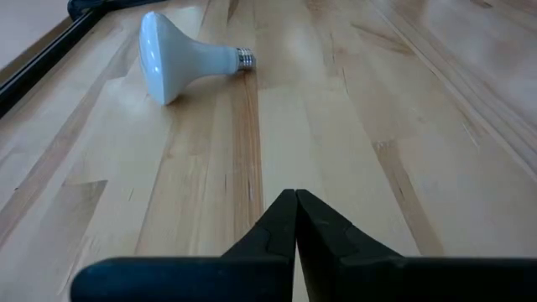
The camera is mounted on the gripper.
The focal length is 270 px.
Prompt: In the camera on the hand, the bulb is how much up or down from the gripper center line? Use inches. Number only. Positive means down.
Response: -2.0

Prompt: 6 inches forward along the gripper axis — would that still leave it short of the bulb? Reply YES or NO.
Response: YES.

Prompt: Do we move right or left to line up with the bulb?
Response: left

